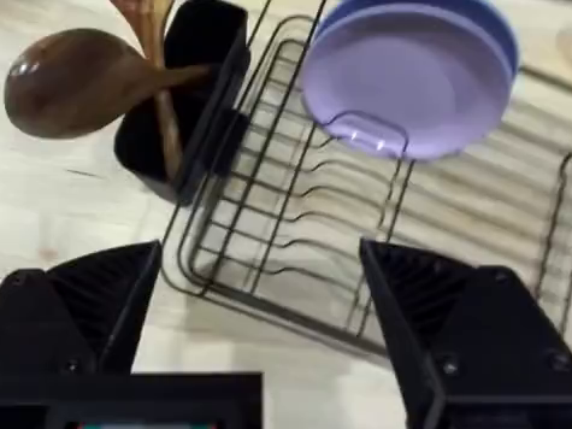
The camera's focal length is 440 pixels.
Q: Compute the depth of the spot at pixel [125, 58] in camera coordinates.
A: 24.8cm
Q: What distance is there between the spot at pixel [125, 58] and the spot at pixel [270, 140]?
A: 22.8cm
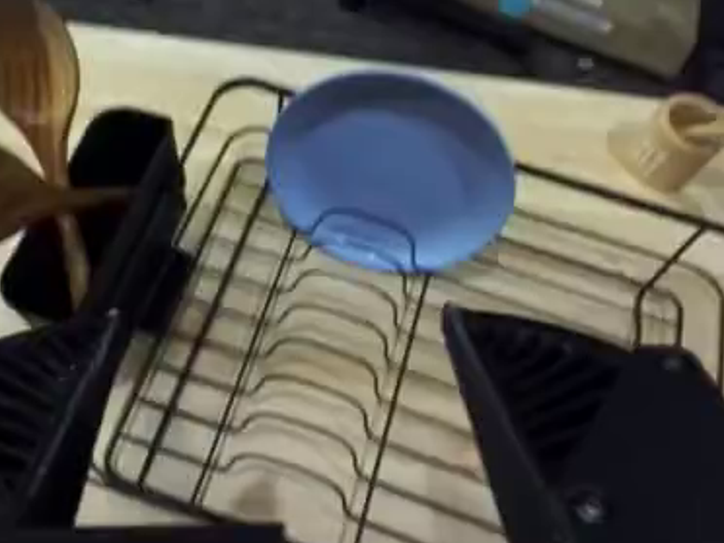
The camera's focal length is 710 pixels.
Q: Compute the depth of the spot at pixel [144, 405] in camera coordinates.
A: 49.8cm
Q: What distance is there between the spot at pixel [401, 322] and the spot at pixel [298, 222]?
A: 11.1cm
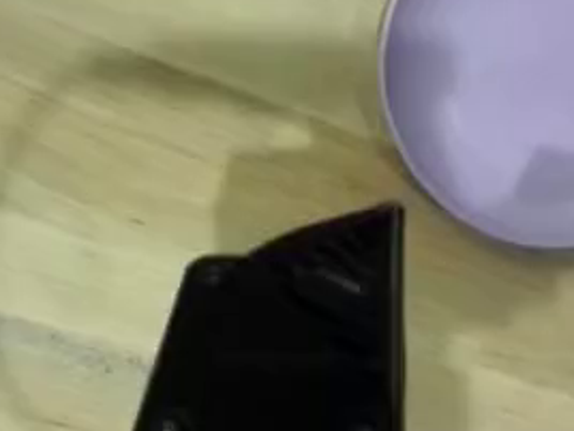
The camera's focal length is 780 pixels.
Q: Compute the depth of the spot at pixel [472, 344] in camera coordinates.
A: 40.2cm
Q: What distance is there between the spot at pixel [125, 138] and the spot at pixel [472, 344]?
A: 20.3cm
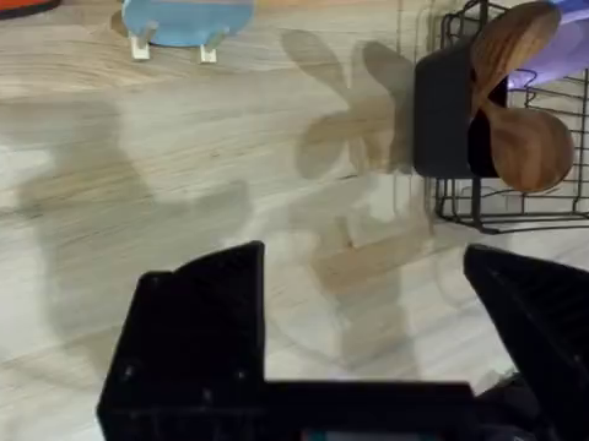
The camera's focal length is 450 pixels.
Q: Compute the depth of the spot at pixel [292, 110] in camera coordinates.
A: 52.7cm
Q: What distance is there between the spot at pixel [123, 309] and the spot at pixel [292, 110]?
A: 29.1cm
